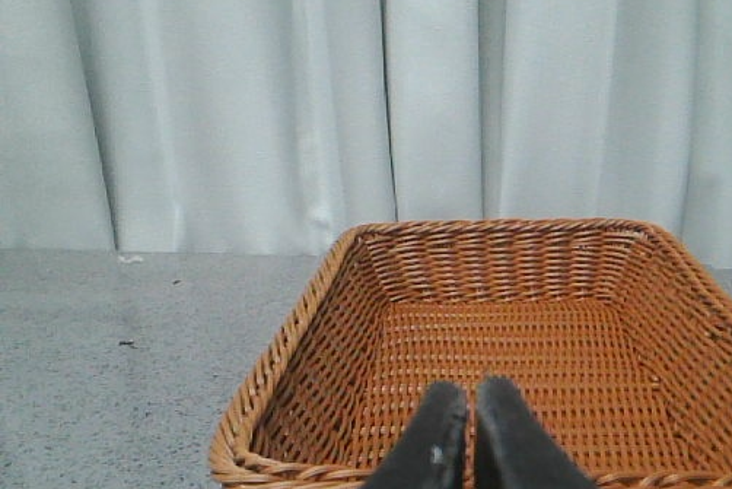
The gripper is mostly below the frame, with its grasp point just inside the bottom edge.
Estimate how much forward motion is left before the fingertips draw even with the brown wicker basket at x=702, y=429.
Around 205 mm.
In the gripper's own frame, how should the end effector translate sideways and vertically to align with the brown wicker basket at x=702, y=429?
119 mm to the right / 130 mm down.
